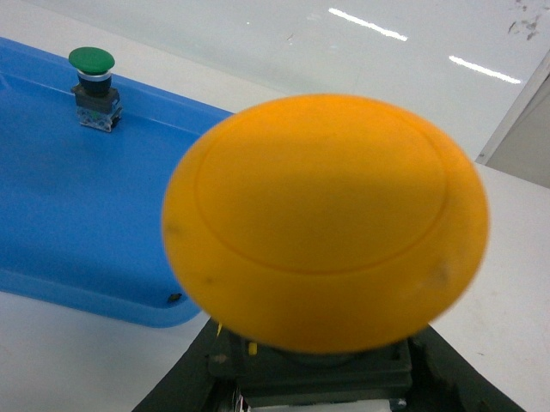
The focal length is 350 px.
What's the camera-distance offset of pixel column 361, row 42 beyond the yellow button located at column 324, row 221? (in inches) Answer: 17.4
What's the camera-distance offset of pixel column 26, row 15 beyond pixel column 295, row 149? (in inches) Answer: 15.7
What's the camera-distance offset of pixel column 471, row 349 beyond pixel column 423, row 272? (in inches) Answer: 10.6
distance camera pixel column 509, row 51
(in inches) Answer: 19.6
